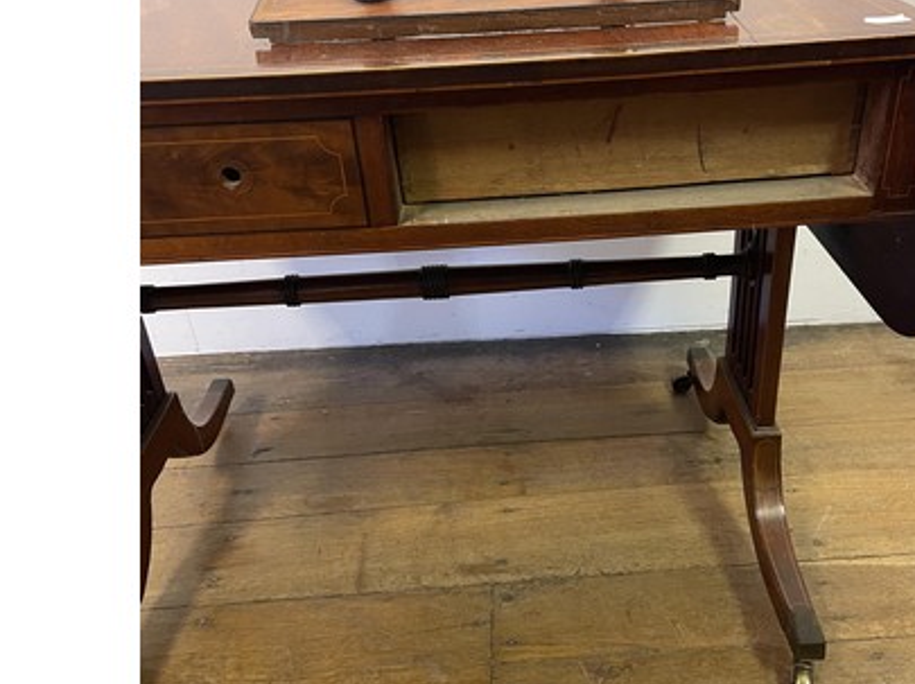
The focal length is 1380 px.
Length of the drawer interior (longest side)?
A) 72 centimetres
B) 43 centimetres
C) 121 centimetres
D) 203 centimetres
B)
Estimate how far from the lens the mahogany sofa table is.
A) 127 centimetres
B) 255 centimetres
A)
